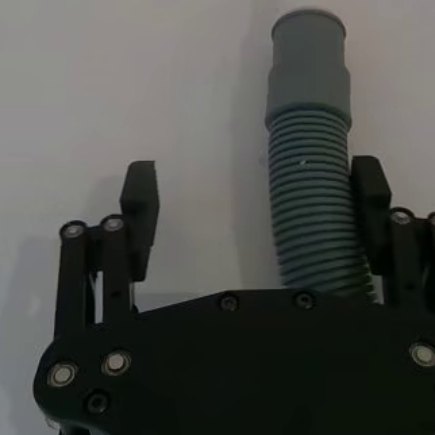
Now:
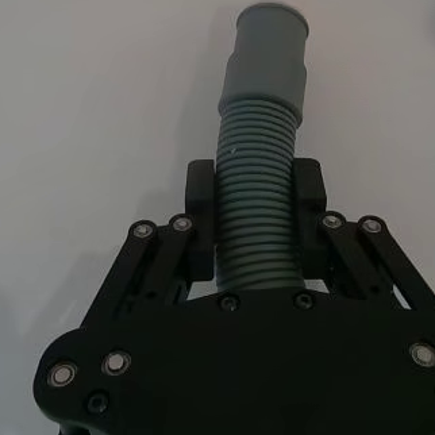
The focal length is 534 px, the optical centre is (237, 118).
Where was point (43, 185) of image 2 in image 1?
[54, 124]
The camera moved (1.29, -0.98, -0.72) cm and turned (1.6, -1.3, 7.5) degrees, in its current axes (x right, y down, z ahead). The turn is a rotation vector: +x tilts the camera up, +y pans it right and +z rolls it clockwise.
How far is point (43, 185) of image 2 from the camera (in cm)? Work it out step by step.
Match in image 1: (54, 124)
Lens distortion: small
Without the rotation = (54, 124) rotated by (-1.6, 1.3, -7.5) degrees = (70, 162)
Parallax in x = 70 - 43 = 27 px
Pixels from centre = 70 - 237 = -167 px
Depth = (focal length * move right - pixels from centre * move ahead) / parallax = (534 * 1.29 - (-167) * (-0.72)) / 27 = (688.86 - 120.24) / 27 = 568.62 / 27 = 21.1 cm
